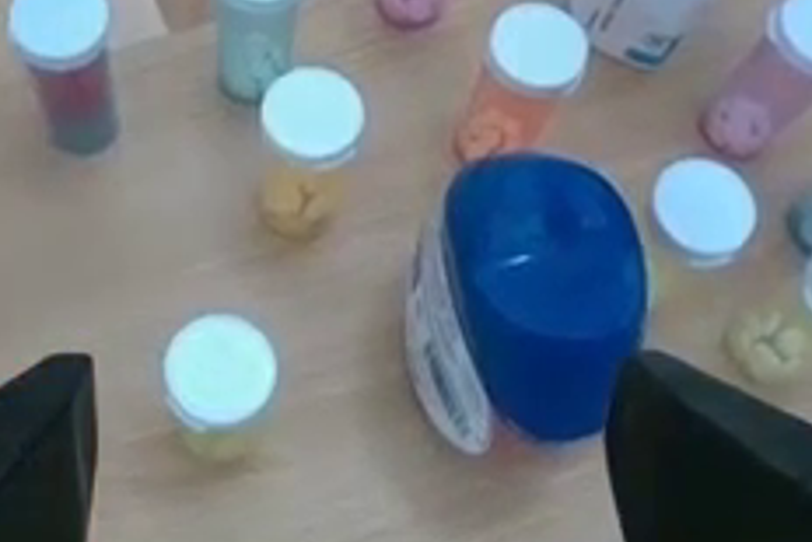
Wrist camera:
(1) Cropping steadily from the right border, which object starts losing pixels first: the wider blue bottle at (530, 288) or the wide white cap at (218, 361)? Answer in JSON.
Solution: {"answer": "the wider blue bottle"}
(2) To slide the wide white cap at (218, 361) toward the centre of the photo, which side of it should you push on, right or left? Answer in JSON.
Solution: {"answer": "left"}
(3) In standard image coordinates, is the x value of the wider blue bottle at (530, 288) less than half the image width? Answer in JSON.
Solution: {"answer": "no"}
